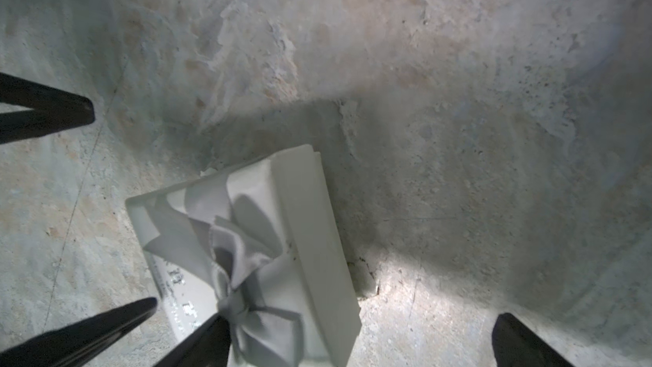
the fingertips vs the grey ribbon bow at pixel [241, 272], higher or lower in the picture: lower
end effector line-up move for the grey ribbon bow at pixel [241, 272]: 38 mm to the left, 25 mm up
